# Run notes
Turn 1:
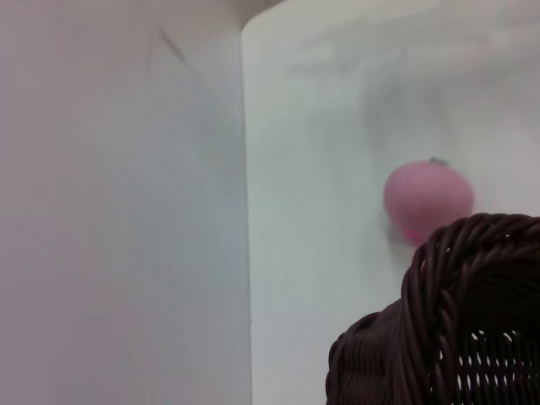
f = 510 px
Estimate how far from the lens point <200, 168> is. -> 47.2 cm.
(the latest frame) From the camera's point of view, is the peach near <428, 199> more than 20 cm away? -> Yes.
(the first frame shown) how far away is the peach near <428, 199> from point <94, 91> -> 25.0 cm.
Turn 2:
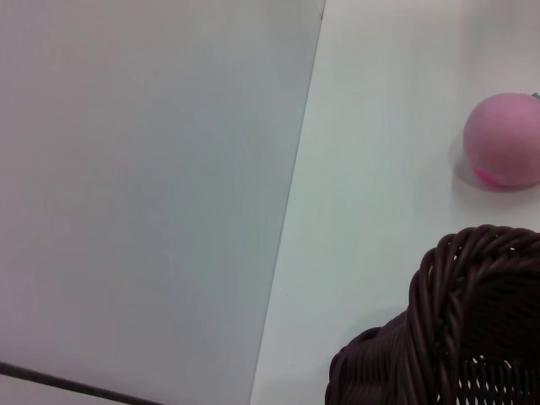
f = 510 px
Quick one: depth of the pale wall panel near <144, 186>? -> 28.4 cm.
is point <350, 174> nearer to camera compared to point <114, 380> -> No.
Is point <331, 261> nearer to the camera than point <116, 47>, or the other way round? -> Point <116, 47>.
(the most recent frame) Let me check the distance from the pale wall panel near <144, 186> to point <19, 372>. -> 11.3 cm.
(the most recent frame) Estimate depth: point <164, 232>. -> 29.5 cm.
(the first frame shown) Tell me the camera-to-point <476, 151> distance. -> 44.0 cm.
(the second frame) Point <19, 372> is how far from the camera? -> 20.8 cm.
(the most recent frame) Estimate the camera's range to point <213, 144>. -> 34.6 cm.
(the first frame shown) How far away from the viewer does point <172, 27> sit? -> 51.3 cm.
